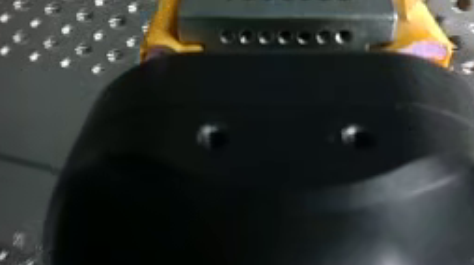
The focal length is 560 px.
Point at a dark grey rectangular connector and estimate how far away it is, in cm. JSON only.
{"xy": [329, 10], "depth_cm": 12.2}
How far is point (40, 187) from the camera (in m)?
0.351
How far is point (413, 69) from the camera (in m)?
0.089
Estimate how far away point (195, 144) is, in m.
0.077
